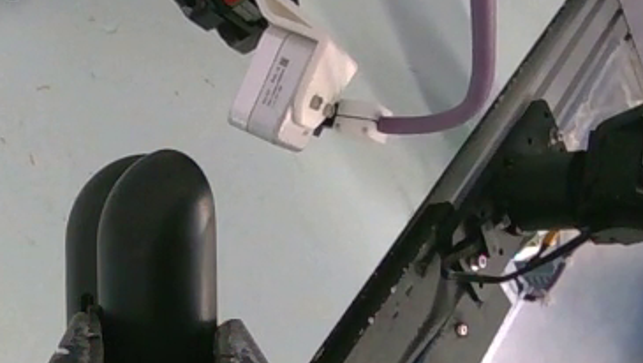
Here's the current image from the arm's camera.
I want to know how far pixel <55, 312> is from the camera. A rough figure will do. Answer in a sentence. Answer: From where the picture was taken, pixel <55, 312> is about 0.37 m away.
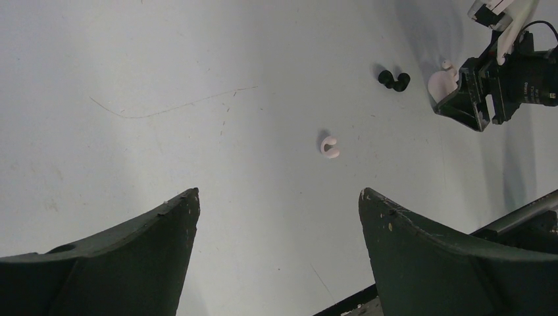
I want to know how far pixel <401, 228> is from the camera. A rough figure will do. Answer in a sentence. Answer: From where the picture was taken, pixel <401, 228> is about 0.09 m away.
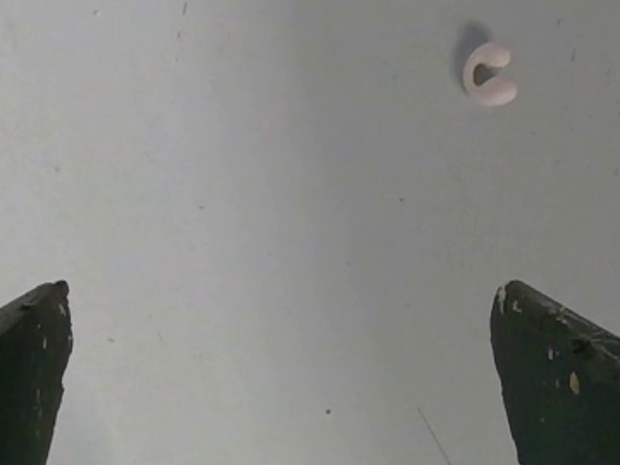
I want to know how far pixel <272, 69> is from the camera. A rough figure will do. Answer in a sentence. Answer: From where the picture was taken, pixel <272, 69> is about 0.30 m away.
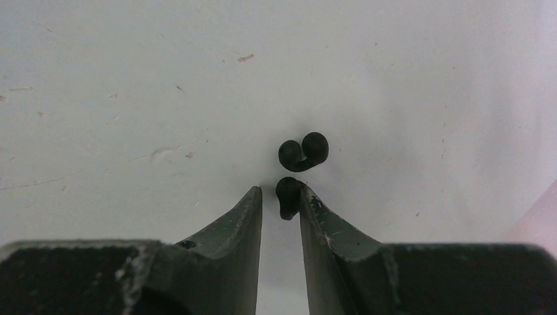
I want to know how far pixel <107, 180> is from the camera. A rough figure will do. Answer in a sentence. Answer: From where the picture was taken, pixel <107, 180> is about 0.11 m away.
